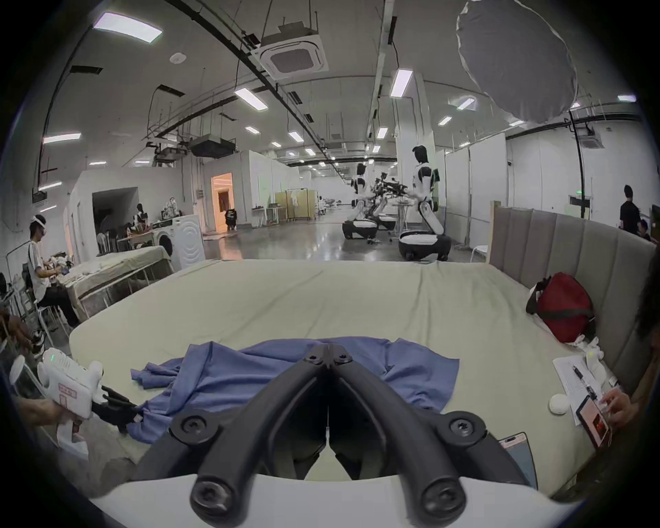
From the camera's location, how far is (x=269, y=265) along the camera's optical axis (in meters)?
1.095

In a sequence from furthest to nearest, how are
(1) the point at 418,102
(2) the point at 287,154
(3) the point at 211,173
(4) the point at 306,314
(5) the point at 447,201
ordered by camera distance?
(2) the point at 287,154
(3) the point at 211,173
(1) the point at 418,102
(5) the point at 447,201
(4) the point at 306,314

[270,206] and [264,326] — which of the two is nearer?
[264,326]

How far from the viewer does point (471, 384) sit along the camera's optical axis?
0.274 metres

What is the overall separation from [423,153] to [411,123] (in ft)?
12.822

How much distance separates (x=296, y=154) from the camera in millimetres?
7617

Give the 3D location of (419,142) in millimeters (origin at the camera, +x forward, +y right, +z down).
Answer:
(4701, 2671, -3639)

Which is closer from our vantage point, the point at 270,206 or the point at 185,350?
the point at 185,350

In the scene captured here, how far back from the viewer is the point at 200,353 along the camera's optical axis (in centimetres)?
36.4

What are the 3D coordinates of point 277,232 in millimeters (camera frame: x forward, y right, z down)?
(5781, -1609, -971)

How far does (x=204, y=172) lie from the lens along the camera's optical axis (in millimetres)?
6458

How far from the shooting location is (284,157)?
7705mm

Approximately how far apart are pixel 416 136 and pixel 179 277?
6420mm

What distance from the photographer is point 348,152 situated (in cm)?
761.4

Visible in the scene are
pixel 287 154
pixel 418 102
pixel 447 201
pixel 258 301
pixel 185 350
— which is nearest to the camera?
pixel 185 350

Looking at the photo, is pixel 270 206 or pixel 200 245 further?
pixel 270 206

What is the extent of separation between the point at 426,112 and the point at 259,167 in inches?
246.75

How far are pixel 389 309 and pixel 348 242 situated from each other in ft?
11.081

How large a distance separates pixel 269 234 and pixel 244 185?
2.622 meters

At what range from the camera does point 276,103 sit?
5.106 meters

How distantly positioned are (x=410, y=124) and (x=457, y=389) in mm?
6577

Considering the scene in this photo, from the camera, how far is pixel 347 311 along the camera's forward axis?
594mm

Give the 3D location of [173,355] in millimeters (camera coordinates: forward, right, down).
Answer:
(368, -414, 241)
